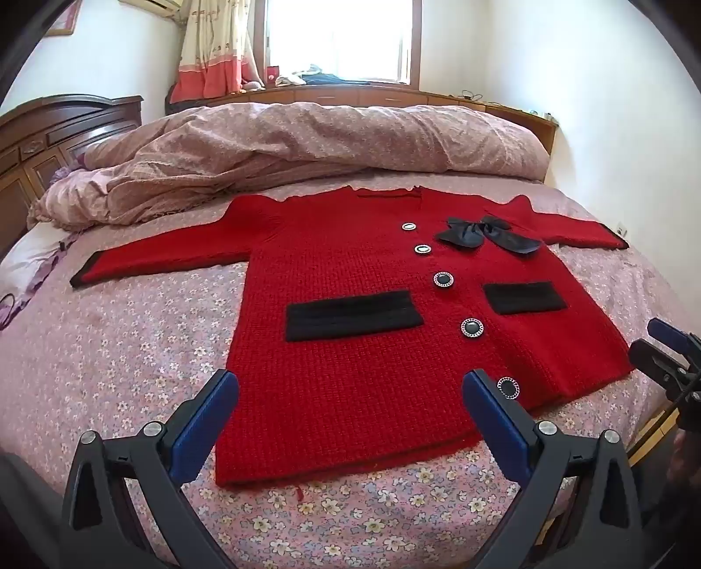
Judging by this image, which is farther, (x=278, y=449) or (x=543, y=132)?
(x=543, y=132)

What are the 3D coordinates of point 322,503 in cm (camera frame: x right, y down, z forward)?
(-1.8, 13.2, 13.2)

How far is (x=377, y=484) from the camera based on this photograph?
0.461 ft

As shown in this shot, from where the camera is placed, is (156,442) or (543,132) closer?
(156,442)

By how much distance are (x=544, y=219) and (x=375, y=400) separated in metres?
0.511

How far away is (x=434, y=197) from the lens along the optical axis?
1.572 feet

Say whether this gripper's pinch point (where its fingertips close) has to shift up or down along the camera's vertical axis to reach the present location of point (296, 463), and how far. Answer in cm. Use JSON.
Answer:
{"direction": "down", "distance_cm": 7.3}

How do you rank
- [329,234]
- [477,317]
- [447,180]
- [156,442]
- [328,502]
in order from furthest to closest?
[447,180], [329,234], [477,317], [328,502], [156,442]

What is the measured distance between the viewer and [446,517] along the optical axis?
120 millimetres

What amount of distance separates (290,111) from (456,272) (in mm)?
477

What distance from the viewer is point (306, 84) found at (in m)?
1.743

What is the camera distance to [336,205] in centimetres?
43.9

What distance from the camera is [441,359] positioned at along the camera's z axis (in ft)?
0.675

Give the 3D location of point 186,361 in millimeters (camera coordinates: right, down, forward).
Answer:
(-149, 61, 207)

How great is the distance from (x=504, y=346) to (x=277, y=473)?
0.668 feet

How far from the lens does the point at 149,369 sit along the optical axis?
0.194 metres

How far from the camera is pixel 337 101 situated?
1799 mm

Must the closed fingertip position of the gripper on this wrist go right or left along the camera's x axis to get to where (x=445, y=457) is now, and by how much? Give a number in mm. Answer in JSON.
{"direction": "right", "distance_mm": 65}

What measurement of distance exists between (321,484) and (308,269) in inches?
8.66

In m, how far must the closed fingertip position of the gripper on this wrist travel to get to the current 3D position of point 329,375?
0.073

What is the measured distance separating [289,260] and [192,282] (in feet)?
0.422

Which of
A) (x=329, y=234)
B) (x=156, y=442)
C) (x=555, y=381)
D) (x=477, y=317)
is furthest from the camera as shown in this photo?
(x=329, y=234)

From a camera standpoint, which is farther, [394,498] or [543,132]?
[543,132]

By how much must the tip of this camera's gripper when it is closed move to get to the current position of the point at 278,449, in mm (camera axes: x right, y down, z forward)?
(-47, 66, 20)

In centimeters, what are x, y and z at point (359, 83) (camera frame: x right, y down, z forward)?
(7.5, -184.6, 183.3)

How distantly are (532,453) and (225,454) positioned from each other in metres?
0.172

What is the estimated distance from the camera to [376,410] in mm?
175
